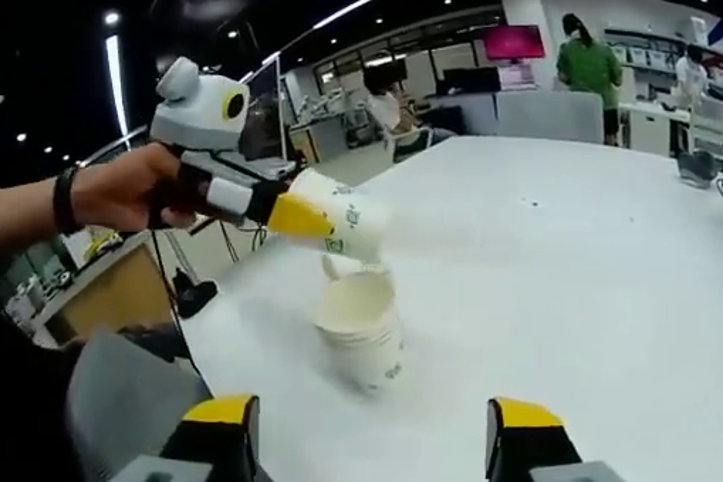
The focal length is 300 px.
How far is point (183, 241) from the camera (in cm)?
268.7
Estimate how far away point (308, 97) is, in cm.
511.6
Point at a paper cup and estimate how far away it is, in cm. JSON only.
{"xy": [358, 216], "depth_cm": 24.0}
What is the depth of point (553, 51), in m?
3.014
